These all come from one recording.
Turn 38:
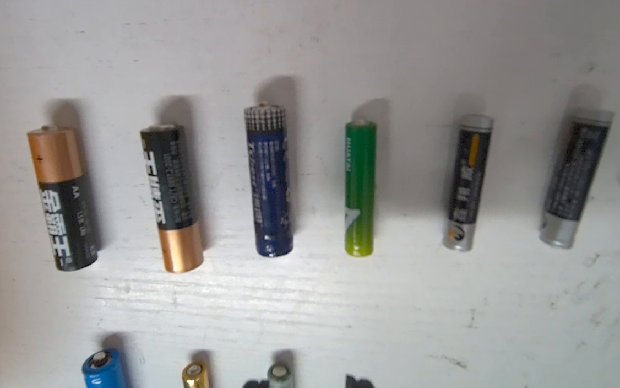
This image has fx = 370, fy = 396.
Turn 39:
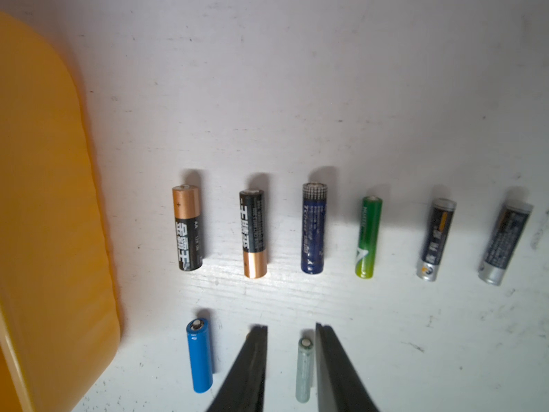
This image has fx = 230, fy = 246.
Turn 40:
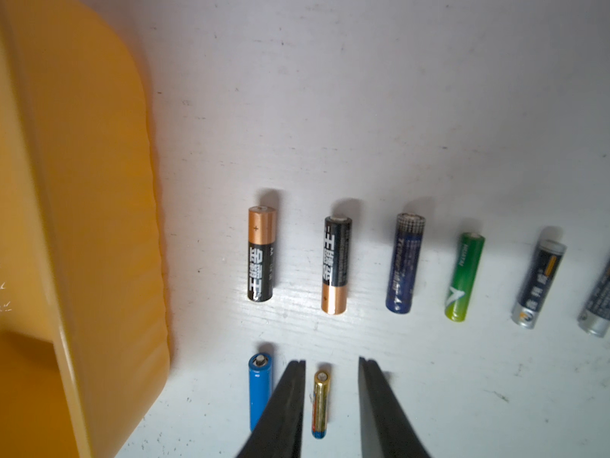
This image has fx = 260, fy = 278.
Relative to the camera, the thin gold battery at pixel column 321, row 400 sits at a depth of 6 inches.
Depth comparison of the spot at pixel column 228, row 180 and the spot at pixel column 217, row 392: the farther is the spot at pixel column 217, row 392.
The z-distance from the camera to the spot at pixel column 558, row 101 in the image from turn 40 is 4 inches.
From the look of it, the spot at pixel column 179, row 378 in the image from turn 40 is 7 inches from the camera.
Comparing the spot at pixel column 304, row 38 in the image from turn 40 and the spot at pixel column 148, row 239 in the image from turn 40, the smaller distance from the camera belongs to the spot at pixel column 304, row 38 in the image from turn 40.
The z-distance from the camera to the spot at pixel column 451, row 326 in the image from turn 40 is 5 inches.
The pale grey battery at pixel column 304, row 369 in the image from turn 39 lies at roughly 6 inches from the camera.
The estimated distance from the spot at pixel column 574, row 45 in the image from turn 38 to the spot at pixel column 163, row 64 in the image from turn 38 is 5 inches.
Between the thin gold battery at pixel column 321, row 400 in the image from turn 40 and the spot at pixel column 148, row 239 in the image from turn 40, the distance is 5 inches.
